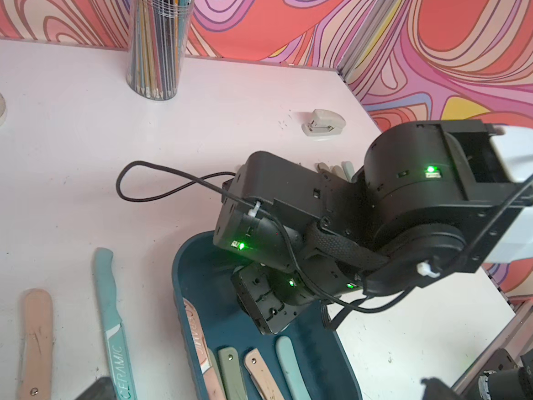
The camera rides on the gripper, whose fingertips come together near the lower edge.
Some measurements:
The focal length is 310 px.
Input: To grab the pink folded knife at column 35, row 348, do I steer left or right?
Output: left
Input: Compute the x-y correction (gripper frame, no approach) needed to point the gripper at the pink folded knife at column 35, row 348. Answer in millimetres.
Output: left 209 millimetres; down 136 millimetres
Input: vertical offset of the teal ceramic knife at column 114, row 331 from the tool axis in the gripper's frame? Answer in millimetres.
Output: down 147 millimetres
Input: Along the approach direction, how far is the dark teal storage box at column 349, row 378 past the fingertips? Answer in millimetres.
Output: roughly 156 millimetres
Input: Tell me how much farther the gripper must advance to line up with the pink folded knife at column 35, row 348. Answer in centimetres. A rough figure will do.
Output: roughly 14 centimetres
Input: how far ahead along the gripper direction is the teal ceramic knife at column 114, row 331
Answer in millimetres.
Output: roughly 169 millimetres
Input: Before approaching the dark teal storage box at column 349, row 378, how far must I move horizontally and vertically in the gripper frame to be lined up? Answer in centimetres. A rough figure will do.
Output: right 9 centimetres; down 20 centimetres
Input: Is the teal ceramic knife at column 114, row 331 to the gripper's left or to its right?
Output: left
